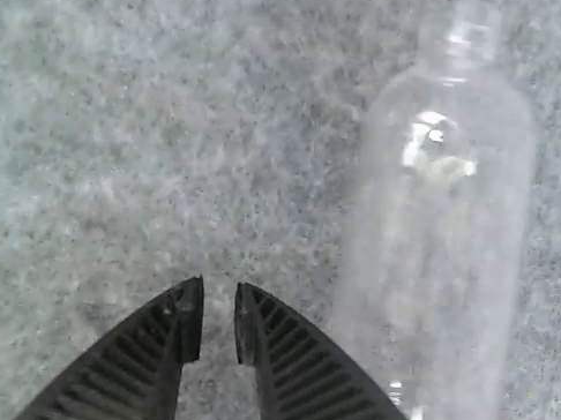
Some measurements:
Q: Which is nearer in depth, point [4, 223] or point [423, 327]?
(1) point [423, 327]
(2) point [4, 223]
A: 2
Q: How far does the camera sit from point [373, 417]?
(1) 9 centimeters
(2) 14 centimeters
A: 1
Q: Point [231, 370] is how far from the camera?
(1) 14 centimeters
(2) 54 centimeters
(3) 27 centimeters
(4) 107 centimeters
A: 1
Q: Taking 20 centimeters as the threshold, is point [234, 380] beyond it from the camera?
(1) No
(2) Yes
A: 1
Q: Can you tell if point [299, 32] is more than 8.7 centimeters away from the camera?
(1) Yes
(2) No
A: 1
